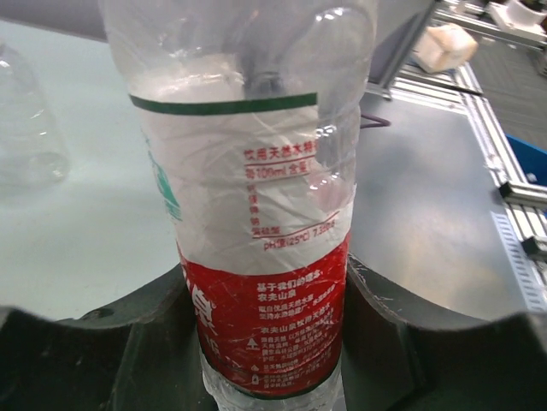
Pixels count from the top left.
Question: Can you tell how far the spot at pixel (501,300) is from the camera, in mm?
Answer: 519mm

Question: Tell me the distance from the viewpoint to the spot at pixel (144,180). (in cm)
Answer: 49.1cm

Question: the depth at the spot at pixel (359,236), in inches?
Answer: 20.5in

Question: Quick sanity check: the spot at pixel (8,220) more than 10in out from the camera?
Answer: yes

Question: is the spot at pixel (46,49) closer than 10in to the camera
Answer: no

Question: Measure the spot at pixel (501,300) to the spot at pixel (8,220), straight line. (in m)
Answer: 0.708m

